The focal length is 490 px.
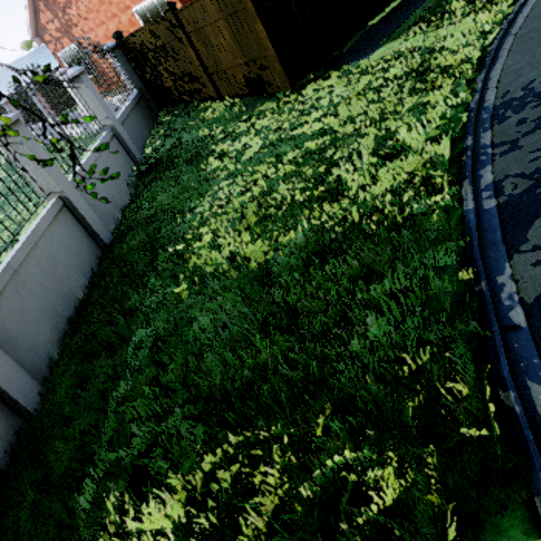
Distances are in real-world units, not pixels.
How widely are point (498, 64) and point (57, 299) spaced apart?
7.39m

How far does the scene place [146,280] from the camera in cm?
691

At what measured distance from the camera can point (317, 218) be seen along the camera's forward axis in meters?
6.06

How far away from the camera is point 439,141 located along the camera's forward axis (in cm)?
637

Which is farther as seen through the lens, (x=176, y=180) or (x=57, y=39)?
(x=57, y=39)

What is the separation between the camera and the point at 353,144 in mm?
7233

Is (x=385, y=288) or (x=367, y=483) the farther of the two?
(x=385, y=288)

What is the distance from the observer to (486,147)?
5690 mm

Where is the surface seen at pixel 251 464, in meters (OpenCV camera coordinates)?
(-0.13, 1.36, 3.52)

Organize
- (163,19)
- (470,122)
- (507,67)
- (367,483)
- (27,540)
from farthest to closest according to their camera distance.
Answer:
(163,19) → (507,67) → (470,122) → (27,540) → (367,483)

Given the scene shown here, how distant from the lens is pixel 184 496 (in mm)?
3655

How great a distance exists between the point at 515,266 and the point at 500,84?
3.97 meters

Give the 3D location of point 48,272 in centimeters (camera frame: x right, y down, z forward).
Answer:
(-312, 3, 721)

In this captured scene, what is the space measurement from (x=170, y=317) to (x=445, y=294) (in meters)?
3.11

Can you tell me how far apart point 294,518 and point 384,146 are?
514cm

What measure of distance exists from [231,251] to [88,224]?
3.13 meters

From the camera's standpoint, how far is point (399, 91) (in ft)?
26.2

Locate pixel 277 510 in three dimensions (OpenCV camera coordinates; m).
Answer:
(0.05, 1.53, 3.18)

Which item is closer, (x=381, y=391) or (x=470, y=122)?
(x=381, y=391)

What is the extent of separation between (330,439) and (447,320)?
4.66 feet

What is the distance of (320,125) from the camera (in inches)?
340

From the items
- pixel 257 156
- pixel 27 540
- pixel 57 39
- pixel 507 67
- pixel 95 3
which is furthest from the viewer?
pixel 57 39

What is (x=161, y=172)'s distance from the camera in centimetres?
1086
